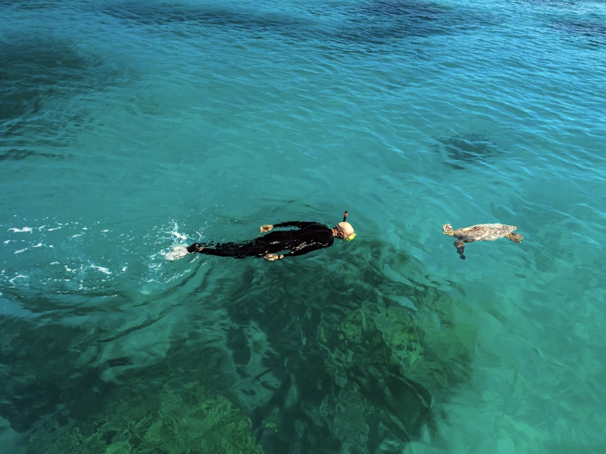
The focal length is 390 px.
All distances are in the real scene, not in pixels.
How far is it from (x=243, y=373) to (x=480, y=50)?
106ft

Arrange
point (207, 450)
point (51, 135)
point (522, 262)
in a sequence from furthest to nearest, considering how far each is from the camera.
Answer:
point (51, 135) > point (522, 262) > point (207, 450)

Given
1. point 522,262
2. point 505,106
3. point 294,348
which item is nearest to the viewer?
point 294,348

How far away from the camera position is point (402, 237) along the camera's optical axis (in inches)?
588

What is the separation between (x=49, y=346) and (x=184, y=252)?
14.5 feet

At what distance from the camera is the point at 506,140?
20884 mm

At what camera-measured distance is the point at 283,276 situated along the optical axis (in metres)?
12.9

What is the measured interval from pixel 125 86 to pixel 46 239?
1241 cm

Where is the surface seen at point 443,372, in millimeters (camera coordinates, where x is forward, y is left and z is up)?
(10672, -3868, -4011)

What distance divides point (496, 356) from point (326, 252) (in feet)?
20.2

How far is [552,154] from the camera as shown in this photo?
65.5ft

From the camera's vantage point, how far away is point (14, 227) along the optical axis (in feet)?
45.4

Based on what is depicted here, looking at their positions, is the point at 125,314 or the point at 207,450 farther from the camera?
the point at 125,314

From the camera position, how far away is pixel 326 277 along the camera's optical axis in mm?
12958

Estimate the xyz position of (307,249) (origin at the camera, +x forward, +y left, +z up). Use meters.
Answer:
(13.13, -0.15, -0.76)

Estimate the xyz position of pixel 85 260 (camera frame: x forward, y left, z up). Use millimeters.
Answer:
(12810, 6955, -1074)

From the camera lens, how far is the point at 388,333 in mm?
11457

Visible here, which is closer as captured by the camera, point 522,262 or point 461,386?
point 461,386

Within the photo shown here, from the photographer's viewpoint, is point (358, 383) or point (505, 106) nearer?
point (358, 383)

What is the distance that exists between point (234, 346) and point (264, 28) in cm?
2943

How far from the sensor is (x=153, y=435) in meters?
9.02

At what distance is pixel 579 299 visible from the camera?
12.9 metres

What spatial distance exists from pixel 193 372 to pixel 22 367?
13.9 feet
